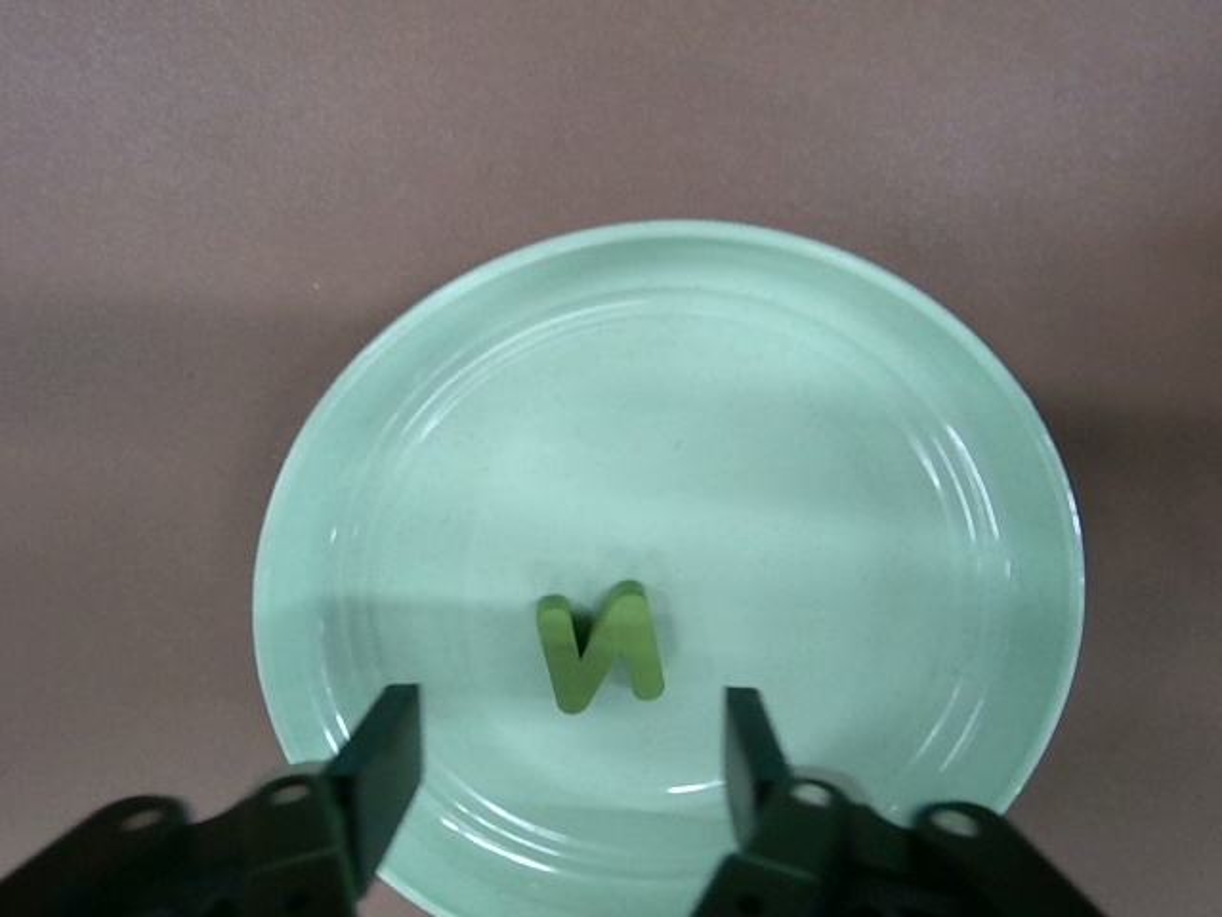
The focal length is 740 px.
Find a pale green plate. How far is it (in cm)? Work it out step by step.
Pixel: (722, 415)
Edges: (266, 693), (1047, 434)
Span in pixels = √((1047 - 266)² + (693 - 434)²) = 823 px
Physical span ≈ 19.0 cm
Distance from the camera = focal length · physical span / span in pixels = 740 · 19.0 / 823 = 17.1 cm
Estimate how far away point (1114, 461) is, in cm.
19.3
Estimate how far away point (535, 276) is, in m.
0.156
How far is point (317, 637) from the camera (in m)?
0.184
